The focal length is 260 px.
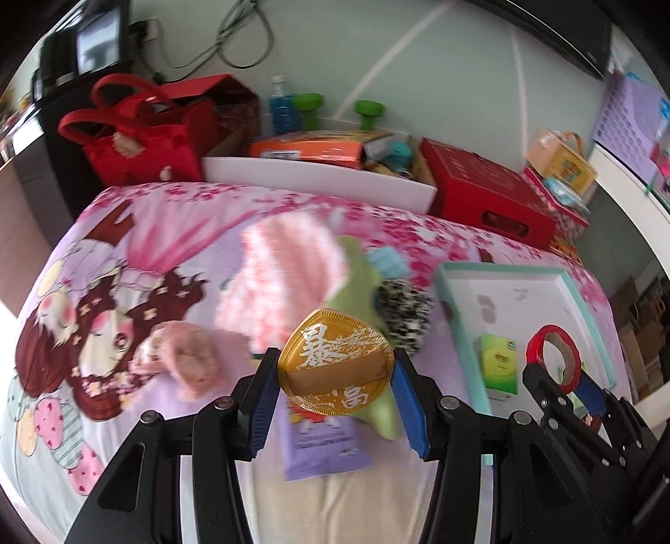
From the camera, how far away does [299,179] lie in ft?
1.312

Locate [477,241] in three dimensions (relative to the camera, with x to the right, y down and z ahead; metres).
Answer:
(0.228, -0.052, 0.369)

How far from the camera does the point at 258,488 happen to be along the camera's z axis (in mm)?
134

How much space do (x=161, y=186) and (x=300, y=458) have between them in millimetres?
460

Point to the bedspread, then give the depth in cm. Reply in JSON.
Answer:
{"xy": [175, 218], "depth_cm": 31.4}

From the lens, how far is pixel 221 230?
309 mm

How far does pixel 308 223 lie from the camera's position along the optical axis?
0.673 feet

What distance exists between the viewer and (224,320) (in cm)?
19.5

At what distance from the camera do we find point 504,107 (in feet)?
1.577

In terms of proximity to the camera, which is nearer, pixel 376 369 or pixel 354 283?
pixel 376 369

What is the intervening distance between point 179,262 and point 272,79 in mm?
535

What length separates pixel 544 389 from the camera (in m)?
0.110

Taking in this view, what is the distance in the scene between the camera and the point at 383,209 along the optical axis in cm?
38.9

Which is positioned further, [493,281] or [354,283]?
[493,281]

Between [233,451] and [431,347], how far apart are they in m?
0.222

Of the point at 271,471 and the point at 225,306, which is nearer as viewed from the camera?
the point at 271,471

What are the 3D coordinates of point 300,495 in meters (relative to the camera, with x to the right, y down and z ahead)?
(-0.025, 0.164, 0.136)

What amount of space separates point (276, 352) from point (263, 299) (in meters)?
0.080
